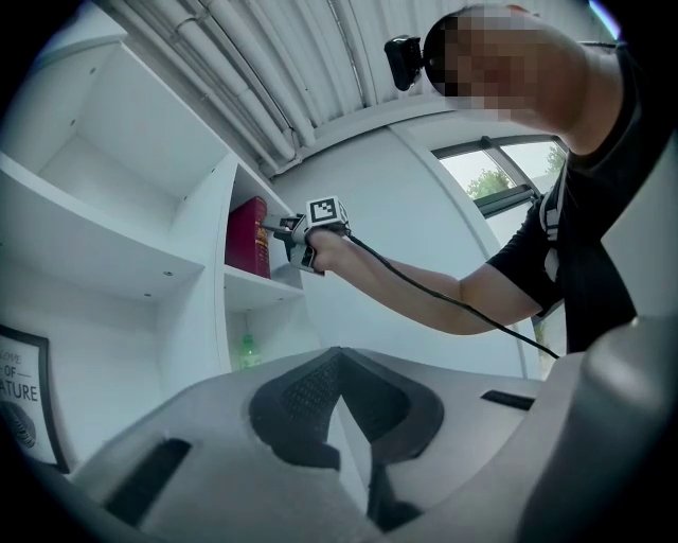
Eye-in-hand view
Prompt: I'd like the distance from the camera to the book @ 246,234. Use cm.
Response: 38.3 centimeters.

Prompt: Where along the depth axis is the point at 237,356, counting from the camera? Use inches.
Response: 15.3 inches.

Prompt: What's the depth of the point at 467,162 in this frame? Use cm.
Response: 107.9 centimeters.

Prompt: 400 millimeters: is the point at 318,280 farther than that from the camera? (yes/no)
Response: Yes.

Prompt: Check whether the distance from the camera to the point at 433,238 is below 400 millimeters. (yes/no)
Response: No.

